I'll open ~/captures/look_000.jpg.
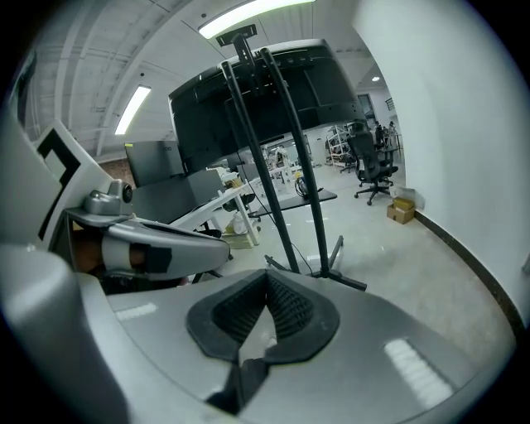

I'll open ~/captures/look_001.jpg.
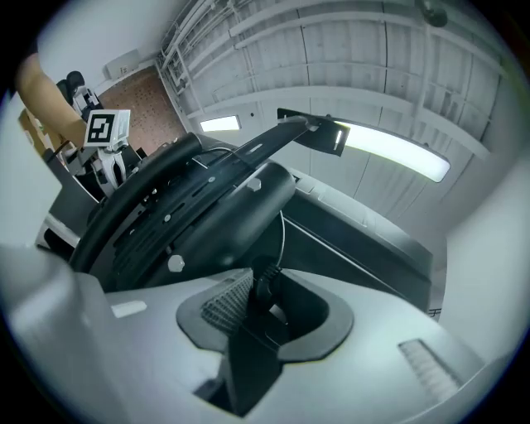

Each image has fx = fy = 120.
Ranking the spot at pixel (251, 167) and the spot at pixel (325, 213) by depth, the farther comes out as the spot at pixel (325, 213).
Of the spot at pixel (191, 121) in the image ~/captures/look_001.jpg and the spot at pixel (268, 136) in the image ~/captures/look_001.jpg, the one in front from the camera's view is the spot at pixel (268, 136) in the image ~/captures/look_001.jpg.
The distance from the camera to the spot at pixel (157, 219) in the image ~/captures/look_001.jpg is 15.1 centimeters.
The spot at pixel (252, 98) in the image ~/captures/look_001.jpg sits 116.6 centimeters from the camera.
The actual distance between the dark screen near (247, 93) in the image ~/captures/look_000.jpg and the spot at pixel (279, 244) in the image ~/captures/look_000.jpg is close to 134.0 centimeters.
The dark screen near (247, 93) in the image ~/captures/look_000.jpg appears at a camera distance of 51.5 centimeters.
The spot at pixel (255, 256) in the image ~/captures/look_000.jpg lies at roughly 128.4 centimeters from the camera.
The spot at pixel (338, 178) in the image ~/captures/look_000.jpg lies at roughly 337.7 centimeters from the camera.
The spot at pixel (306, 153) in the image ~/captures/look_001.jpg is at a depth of 153.1 centimeters.
